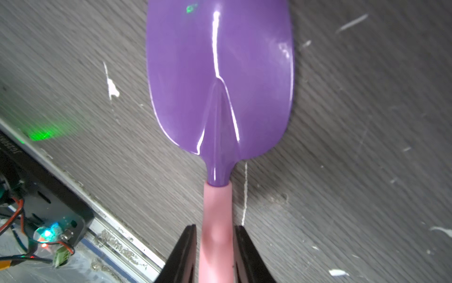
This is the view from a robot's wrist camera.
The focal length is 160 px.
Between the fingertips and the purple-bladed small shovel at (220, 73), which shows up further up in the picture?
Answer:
the purple-bladed small shovel at (220, 73)
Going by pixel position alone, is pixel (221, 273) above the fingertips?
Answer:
no
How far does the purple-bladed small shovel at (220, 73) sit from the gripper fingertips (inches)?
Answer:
3.3
